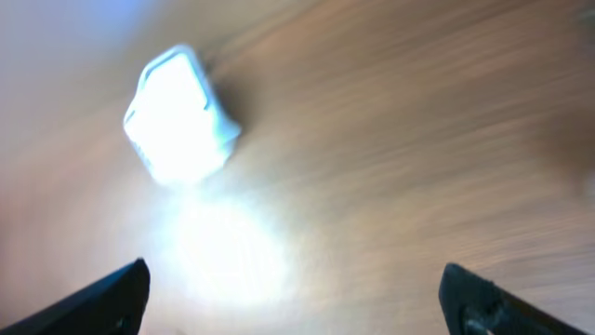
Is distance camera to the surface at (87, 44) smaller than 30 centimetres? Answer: no
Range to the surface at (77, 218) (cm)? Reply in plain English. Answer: The surface at (77, 218) sits about 54.3 centimetres away.
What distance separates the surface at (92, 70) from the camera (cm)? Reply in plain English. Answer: Roughly 56.9 centimetres from the viewpoint.
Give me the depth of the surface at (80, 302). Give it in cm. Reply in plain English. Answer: 6.6 centimetres from the camera.
